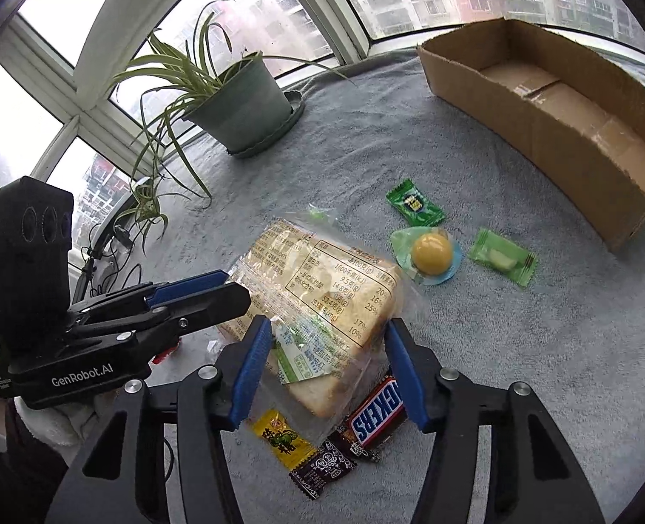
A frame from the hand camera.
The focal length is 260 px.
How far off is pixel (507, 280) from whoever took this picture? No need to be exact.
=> 13 centimetres
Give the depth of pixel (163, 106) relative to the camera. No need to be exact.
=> 53 centimetres
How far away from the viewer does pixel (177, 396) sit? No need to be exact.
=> 7 centimetres
